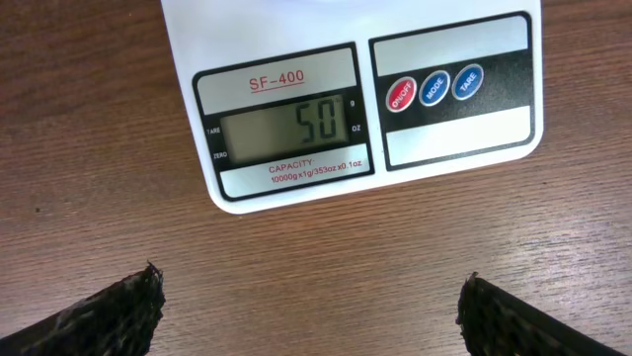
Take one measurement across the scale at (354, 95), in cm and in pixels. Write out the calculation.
Physical size ≈ 15.4 cm
Opposite edges: (186, 106), (542, 106)
Apparent size = 542 - 186 = 356 px
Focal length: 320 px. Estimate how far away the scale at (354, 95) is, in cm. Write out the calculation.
Distance from the camera = focal length · physical size / apparent size = 320 · 15.4 / 356 = 13.8 cm
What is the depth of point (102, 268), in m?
0.160
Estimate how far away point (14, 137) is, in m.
0.153
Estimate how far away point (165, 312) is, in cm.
16.3
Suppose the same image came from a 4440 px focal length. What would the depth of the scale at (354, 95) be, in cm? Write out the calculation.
Distance from the camera = focal length · physical size / apparent size = 4440 · 15.4 / 356 = 192.1 cm
